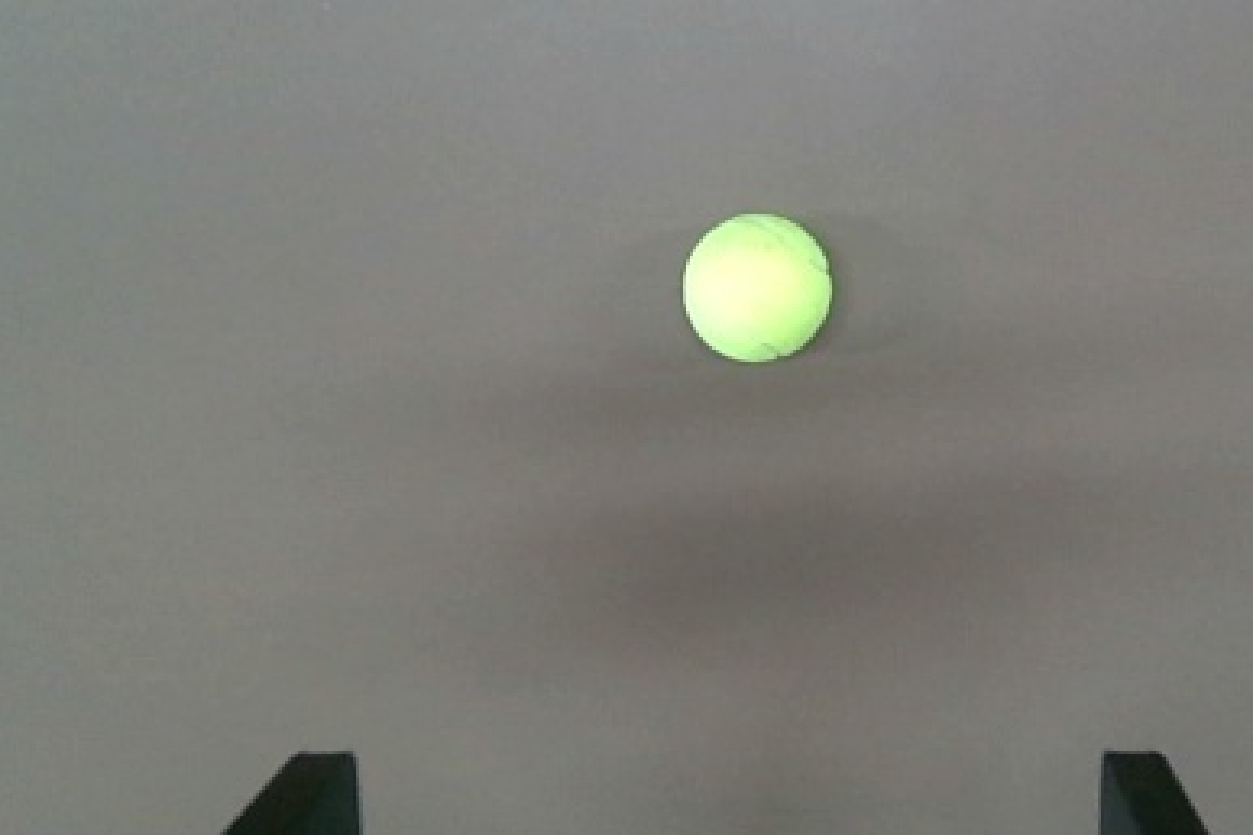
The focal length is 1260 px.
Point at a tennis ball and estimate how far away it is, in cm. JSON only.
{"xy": [756, 286], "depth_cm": 54.0}
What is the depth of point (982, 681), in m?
0.630
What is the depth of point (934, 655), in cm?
62.8
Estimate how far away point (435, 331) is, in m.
0.599
